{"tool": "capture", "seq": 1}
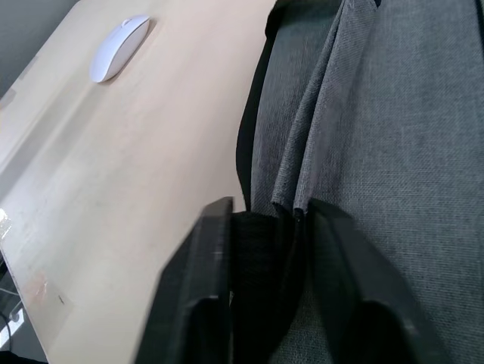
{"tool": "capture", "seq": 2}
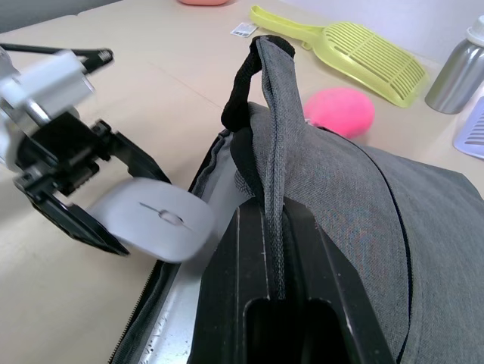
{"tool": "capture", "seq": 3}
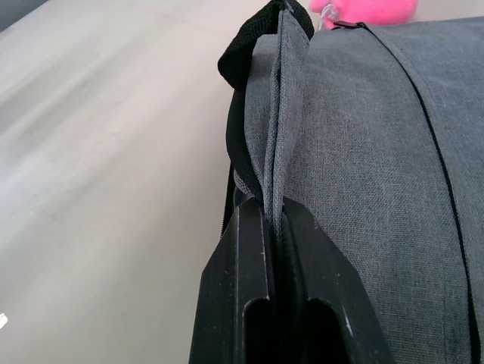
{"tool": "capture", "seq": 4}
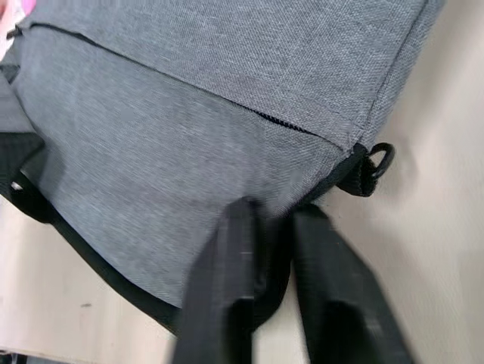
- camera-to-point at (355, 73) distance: 0.083 metres
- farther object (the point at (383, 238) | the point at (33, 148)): The point at (33, 148)
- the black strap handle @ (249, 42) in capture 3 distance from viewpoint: 0.129 metres
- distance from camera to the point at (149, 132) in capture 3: 0.289 metres
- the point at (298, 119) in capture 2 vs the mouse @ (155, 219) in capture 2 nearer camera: The point at (298, 119) in capture 2
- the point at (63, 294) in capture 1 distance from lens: 0.224 metres
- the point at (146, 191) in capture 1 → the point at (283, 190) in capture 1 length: 0.163 metres
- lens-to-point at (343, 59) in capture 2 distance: 0.488 metres
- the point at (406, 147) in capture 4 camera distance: 0.102 metres
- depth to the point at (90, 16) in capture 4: 0.156 metres
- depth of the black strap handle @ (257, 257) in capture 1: 0.085 metres
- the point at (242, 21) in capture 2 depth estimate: 0.615 metres
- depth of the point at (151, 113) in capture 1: 0.277 metres
